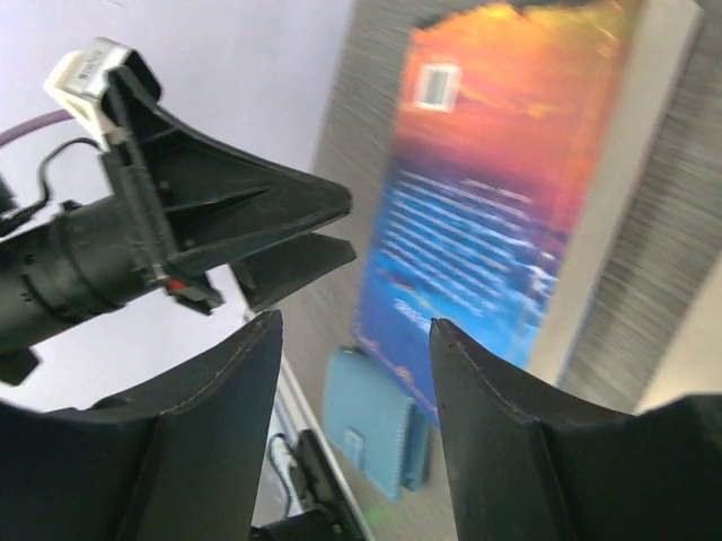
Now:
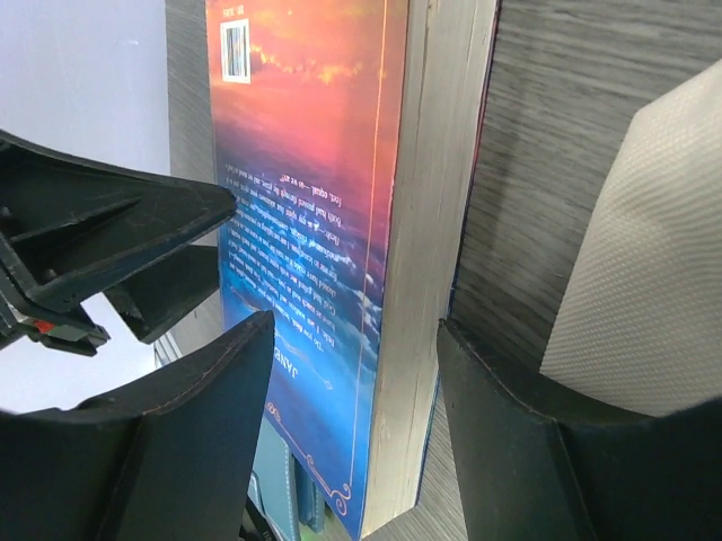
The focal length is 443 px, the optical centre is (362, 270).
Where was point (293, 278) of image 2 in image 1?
[459, 259]
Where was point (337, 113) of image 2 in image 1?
[541, 136]
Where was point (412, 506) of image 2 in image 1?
hidden
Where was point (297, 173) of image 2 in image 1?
[485, 179]
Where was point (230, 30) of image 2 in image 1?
[434, 71]
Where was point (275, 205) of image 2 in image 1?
[453, 203]
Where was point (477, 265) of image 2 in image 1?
[625, 261]
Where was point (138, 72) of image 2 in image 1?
[298, 93]
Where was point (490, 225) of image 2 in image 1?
[643, 231]
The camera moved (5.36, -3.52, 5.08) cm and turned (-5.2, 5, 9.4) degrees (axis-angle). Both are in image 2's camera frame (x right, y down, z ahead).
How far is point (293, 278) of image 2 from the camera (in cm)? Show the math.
Same point in image 1: (459, 259)
Lens distortion: small
With the camera's turn undone = (459, 259) rotated by (5.2, -5, -9.4) degrees = (414, 207)
Parallax in x = 414 - 293 = 121 px
Pixels from centre = 414 - 362 = 52 px
Depth = (focal length * move right - pixels from centre * move ahead) / parallax = (443 * 5.36 - 52 * 5.08) / 121 = (2374.48 - 264.16) / 121 = 2110.32 / 121 = 17.4 cm
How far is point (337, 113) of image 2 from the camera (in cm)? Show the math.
Same point in image 1: (541, 136)
Lens distortion: small
With the camera's turn undone = (541, 136) rotated by (5.2, -5, -9.4) degrees = (476, 71)
Parallax in x = 476 - 337 = 139 px
Pixels from centre = 476 - 362 = 114 px
Depth = (focal length * move right - pixels from centre * move ahead) / parallax = (443 * 5.36 - 114 * 5.08) / 139 = (2374.48 - 579.12) / 139 = 1795.36 / 139 = 12.9 cm
